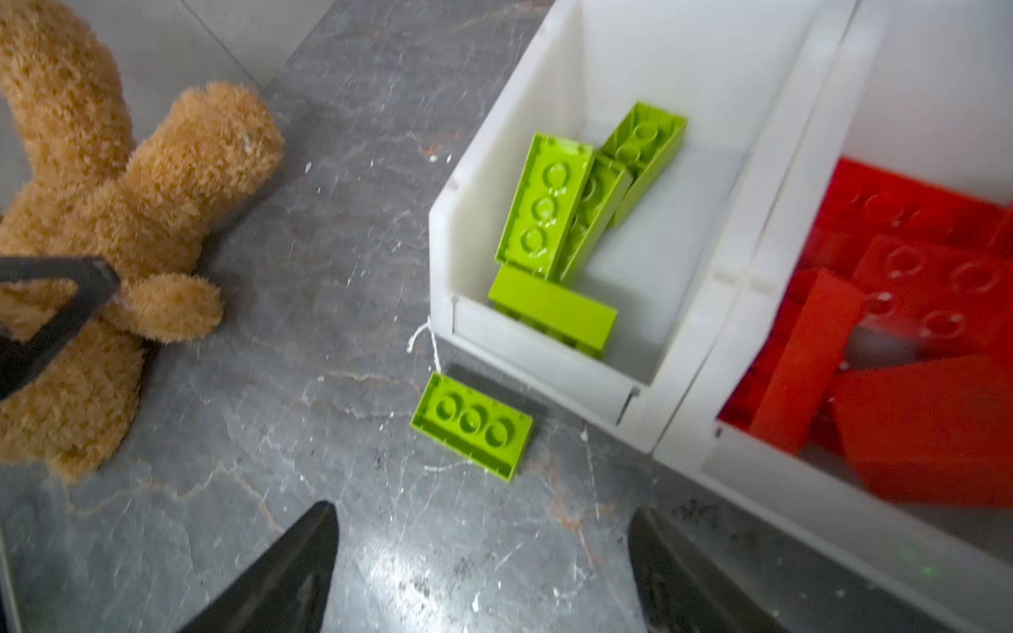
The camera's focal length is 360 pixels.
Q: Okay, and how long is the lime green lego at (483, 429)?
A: about 6.5 cm
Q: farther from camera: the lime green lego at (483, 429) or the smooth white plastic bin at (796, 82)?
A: the lime green lego
